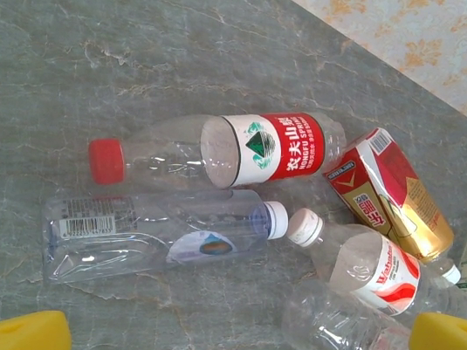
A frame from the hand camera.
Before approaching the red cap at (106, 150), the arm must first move 9 cm left and 0 cm up.
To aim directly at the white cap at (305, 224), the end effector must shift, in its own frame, down.
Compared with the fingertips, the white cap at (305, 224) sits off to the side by 6 cm right.
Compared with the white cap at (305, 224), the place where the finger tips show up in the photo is lower.
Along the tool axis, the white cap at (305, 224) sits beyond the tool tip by 19 cm.
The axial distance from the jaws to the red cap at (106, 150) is 15 cm.
